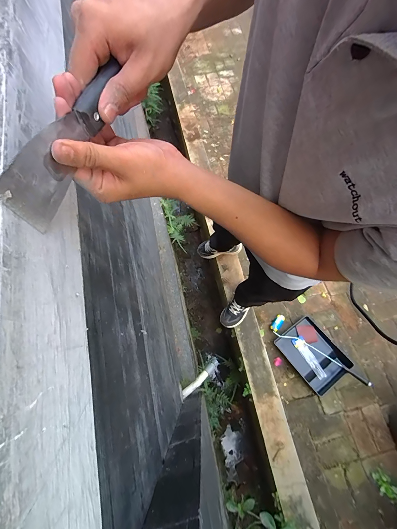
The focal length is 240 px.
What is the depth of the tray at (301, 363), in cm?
140.9
